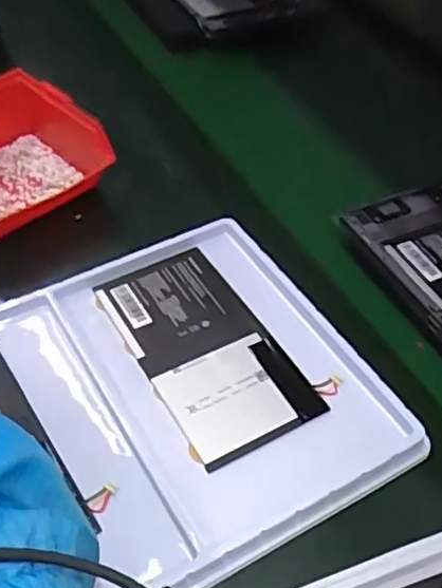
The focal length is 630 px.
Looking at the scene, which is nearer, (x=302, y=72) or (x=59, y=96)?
(x=59, y=96)

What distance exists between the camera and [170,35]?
0.789 m

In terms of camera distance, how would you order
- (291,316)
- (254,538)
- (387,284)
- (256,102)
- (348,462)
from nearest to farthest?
1. (254,538)
2. (348,462)
3. (291,316)
4. (387,284)
5. (256,102)

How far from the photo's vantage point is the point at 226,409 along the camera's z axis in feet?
1.333

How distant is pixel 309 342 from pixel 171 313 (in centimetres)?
10.1

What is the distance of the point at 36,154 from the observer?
593 millimetres

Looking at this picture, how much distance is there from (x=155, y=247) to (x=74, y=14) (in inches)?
19.88

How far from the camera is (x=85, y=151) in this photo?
1.830ft

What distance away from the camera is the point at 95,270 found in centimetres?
47.8

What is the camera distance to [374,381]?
417 mm

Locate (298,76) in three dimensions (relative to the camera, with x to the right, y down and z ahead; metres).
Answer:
(0.098, -0.274, 0.841)

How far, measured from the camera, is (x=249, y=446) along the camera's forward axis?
0.387 meters

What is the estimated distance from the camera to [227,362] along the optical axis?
42.8 cm

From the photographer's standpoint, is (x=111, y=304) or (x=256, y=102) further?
(x=256, y=102)

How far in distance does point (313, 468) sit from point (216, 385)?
84 mm

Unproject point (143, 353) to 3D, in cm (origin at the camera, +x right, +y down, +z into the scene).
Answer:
(-5.4, 4.1, 43.3)

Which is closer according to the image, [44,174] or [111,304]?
[111,304]

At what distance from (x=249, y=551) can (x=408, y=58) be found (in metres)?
0.717

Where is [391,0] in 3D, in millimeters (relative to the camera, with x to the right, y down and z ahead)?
(203, -347, 799)

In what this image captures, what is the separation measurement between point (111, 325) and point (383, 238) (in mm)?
238

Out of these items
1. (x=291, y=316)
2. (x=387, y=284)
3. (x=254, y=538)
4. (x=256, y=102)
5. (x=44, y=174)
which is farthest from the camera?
(x=256, y=102)

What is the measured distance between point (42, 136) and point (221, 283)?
24.2 centimetres

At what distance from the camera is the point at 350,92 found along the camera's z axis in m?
0.891
